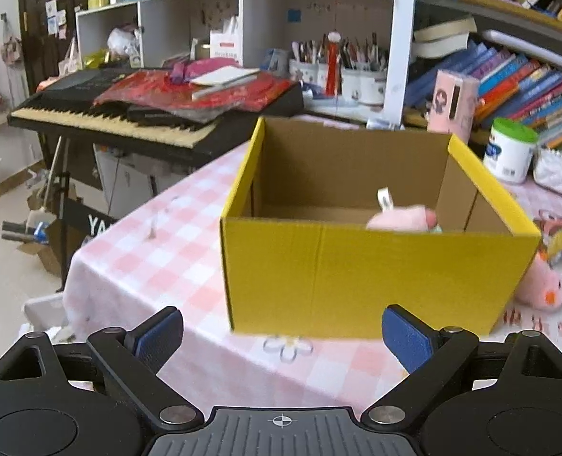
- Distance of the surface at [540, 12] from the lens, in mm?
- 445 mm
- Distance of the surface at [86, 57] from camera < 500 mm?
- No
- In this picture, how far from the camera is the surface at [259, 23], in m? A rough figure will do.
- 0.85 m
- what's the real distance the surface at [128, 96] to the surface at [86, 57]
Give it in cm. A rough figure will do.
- 67 cm
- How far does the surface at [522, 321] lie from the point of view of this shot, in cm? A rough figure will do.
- 30 cm
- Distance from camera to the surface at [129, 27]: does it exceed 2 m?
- No
